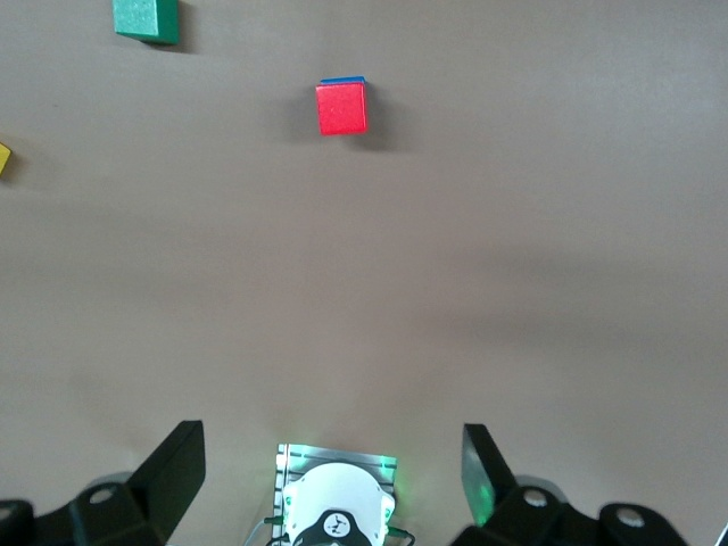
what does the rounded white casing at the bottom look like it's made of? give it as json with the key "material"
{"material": "plastic"}
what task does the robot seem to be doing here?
probably picking up or sorting blocks
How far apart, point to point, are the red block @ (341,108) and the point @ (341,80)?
4.8cm
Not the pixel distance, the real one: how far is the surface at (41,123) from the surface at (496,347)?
67.9cm
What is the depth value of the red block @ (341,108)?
45.9cm
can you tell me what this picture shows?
a robot gripper's black fingers reach in from the bottom over a plain greyish-beige surface with a few small colored blocks near the top and left, and a white rounded device sits between the fingers.
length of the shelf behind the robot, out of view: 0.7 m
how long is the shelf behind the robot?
the shelf behind the robot is 0.7 m long.
